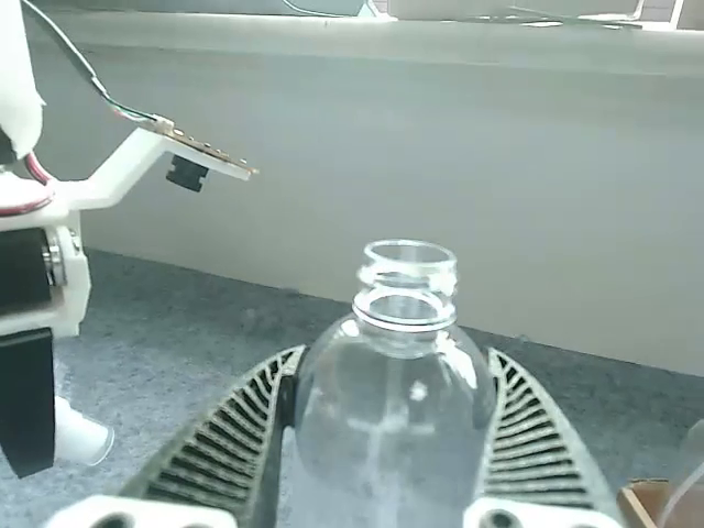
Prompt: What's nearer the camera in this picture, the spot at (405, 376) or the spot at (101, 331)? Tell me briefly.
Response: The closer one is the spot at (405, 376).

Prompt: Between the spot at (578, 166) and the spot at (162, 62), which is further from where the shot was taken? Tell me briefly.
Response: the spot at (162, 62)

Prompt: Which object has the greater depth, the spot at (429, 473) or the spot at (22, 281)? Tell me briefly.
Response: I think the spot at (22, 281).

Prompt: How far apart are the spot at (578, 166) and the spot at (162, 62) in real space, point to point? Tell me briefly.
Response: Estimated: 429mm.

Prompt: What depth would a depth sensor at the camera report for the spot at (561, 165)? Tell me briefly.
Response: Somewhere near 420mm.

